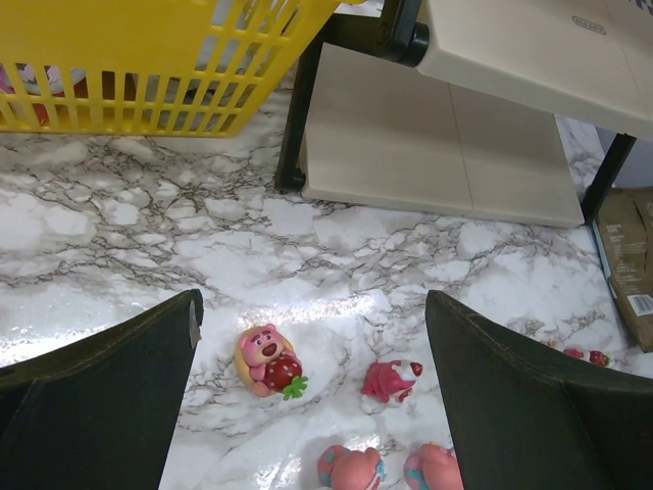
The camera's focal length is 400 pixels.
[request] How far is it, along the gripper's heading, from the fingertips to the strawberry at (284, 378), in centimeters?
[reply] approx. 5 centimetres
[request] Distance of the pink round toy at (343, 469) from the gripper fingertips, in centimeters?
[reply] approx. 25 centimetres
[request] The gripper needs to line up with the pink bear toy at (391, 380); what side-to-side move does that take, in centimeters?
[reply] right: 6 centimetres
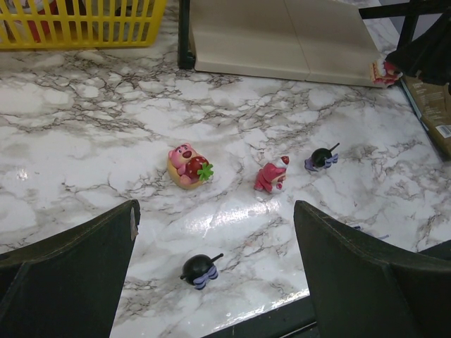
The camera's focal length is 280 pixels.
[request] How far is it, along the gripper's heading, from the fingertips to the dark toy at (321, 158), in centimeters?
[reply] approx. 22 centimetres
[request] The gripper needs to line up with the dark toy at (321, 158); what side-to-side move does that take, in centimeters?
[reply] right: 16 centimetres
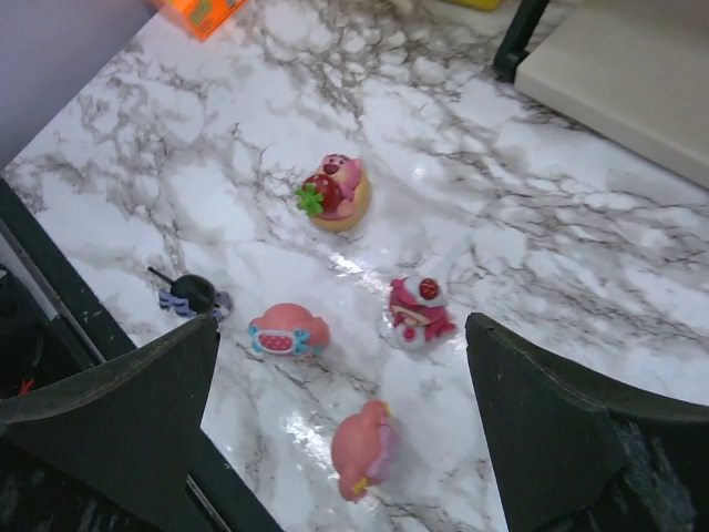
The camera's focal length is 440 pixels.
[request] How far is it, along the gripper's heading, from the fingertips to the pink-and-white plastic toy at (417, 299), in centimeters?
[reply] approx. 8 centimetres
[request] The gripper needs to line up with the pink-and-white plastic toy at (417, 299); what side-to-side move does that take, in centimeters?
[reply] right: 4 centimetres
